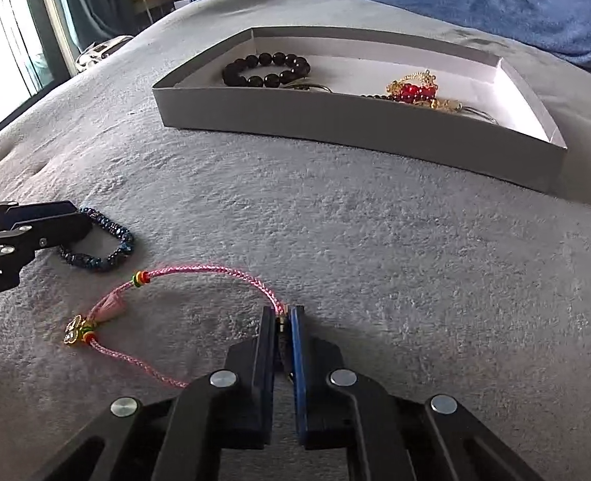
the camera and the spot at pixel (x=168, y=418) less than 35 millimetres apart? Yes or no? no
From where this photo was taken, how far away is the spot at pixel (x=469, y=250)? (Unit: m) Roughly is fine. approx. 0.14 metres
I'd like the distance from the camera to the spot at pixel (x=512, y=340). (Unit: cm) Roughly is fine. approx. 11 centimetres
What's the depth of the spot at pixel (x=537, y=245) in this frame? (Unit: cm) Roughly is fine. approx. 14 centimetres
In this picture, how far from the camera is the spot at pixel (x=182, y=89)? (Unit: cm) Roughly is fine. approx. 19 centimetres
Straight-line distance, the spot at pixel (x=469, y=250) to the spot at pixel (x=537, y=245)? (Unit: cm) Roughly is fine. approx. 5 centimetres
